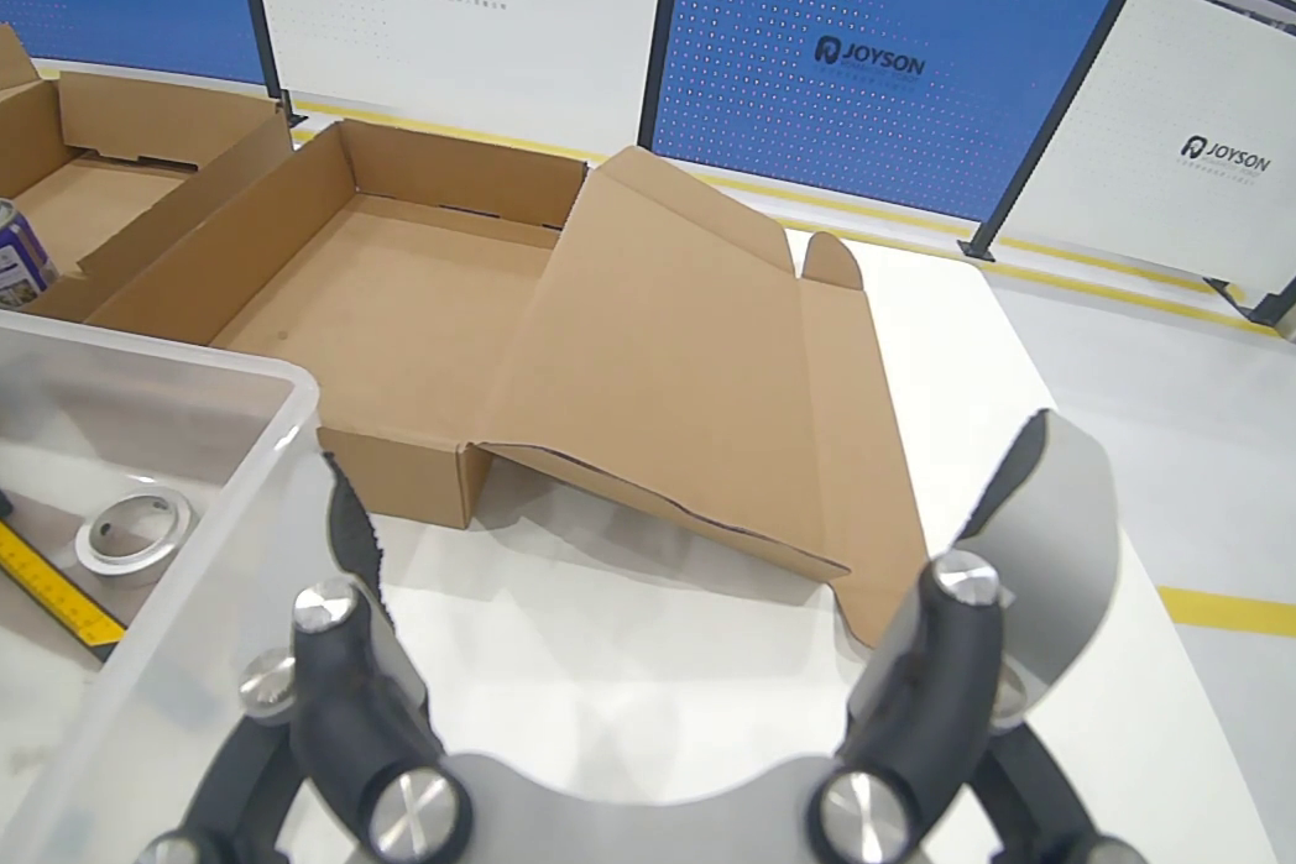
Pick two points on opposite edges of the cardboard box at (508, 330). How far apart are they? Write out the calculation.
Actual size ≈ 47.9 cm
Edge pixels: (178, 243), (897, 434)
Size in pixels = √((897 - 178)² + (434 - 243)²) = 744 px
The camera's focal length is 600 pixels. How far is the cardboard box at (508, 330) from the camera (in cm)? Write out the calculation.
Depth = focal length · actual size / size in pixels = 600 · 47.9 / 744 = 38.6 cm
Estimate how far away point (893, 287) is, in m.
0.557
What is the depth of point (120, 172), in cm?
48.8
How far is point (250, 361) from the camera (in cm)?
24.4
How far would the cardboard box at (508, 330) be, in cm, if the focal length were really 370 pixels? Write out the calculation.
Depth = focal length · actual size / size in pixels = 370 · 47.9 / 744 = 23.8 cm
